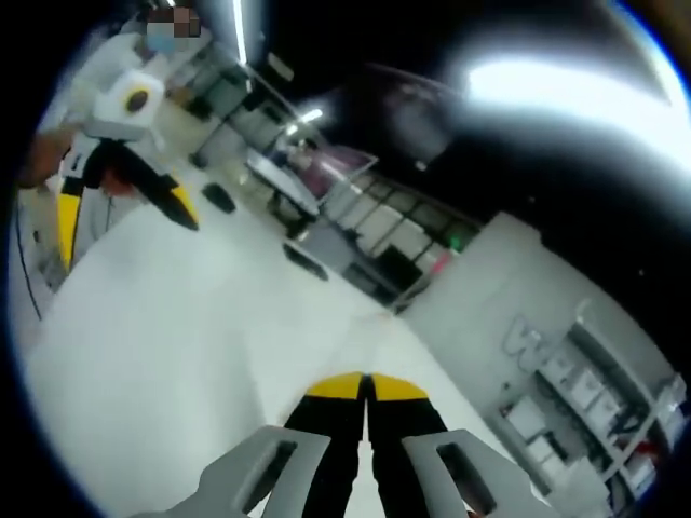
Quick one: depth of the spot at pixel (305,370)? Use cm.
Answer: 28.2 cm.
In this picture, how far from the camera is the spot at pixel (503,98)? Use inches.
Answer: 55.3 in.
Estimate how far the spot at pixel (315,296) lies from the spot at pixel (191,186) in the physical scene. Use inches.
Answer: 15.8 in.
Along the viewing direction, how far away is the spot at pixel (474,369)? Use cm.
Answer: 220.1 cm.
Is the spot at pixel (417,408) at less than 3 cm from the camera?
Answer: No.
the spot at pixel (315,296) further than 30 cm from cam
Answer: Yes.
